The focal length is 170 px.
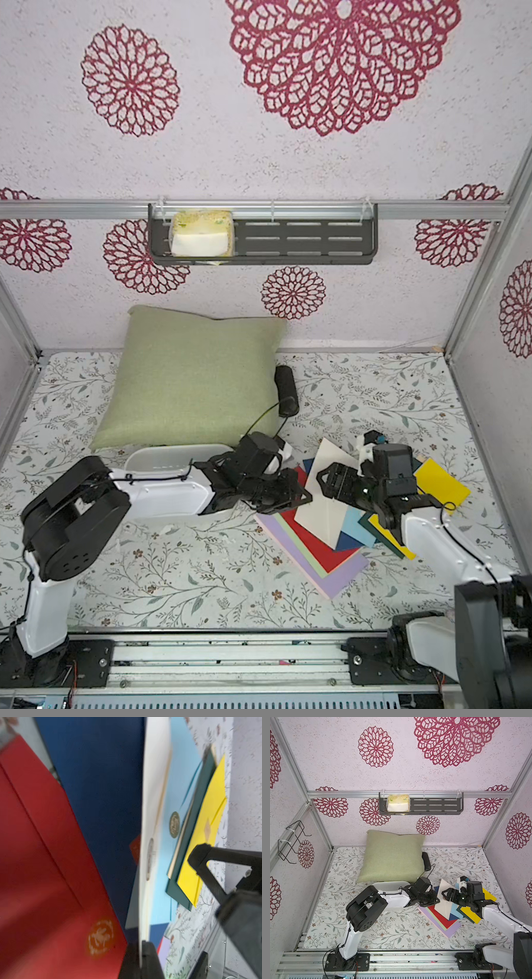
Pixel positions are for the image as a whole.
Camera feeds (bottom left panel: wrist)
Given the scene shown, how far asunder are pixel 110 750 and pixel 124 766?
0.043ft

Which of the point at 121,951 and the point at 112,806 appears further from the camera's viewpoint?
the point at 121,951

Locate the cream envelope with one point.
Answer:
(155, 767)

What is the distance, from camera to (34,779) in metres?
0.082

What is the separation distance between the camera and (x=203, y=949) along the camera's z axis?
0.337 meters

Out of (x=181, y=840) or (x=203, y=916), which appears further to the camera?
(x=203, y=916)

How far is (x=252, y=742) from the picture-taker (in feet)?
1.231

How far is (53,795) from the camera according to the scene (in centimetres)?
8.8

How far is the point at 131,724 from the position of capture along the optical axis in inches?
4.65

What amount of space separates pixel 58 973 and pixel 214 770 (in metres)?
0.311

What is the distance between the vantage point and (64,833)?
0.304 ft

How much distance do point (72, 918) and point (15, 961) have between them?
2.9 cm

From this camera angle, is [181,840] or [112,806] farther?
[181,840]

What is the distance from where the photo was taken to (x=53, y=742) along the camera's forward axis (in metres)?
0.085

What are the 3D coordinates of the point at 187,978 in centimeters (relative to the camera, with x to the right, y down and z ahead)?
(9.7, 21.0, 28.3)

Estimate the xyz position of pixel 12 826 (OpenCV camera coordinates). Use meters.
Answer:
(-0.049, -0.008, 0.077)

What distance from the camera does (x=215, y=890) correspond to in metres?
0.134

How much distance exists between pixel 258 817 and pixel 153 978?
0.469m
